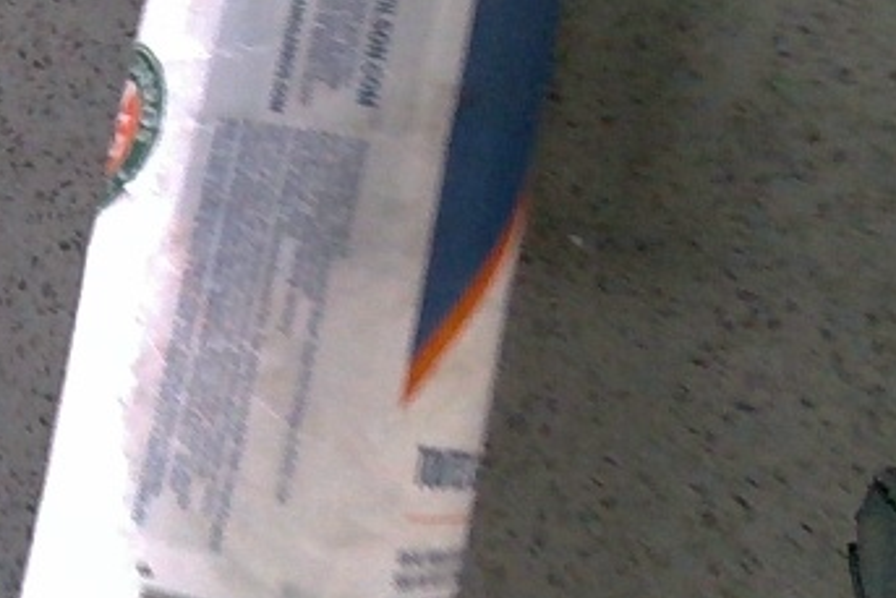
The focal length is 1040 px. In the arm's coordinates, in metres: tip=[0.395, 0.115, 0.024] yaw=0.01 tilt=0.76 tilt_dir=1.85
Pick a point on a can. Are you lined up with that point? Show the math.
Can: pixel (249, 544)
Where the gripper would land if lowered straight down: (467, 484)
Offset right in the image ≈ -0.028 m
Offset up in the image ≈ -0.009 m
Image right, in the arm's axes = (cos(yaw), sin(yaw)) = (cos(0.01), sin(0.01)) = (1.000, 0.010)
Image up, in the arm's axes = (-sin(yaw), cos(yaw)) = (-0.010, 1.000)
Move = offset right × image right + offset up × image up = -0.028 × (1.000, 0.010) + (-0.009) × (-0.010, 1.000) = (-0.028, -0.009) m
Goal = tip + move = (0.395, 0.115) + (-0.028, -0.009) = (0.367, 0.106) m
Length of the move = √((-0.028)² + (-0.009)²) = 0.029 m
Lined up (within 0.02 m)? 0.029 ≥ 0.02, so no
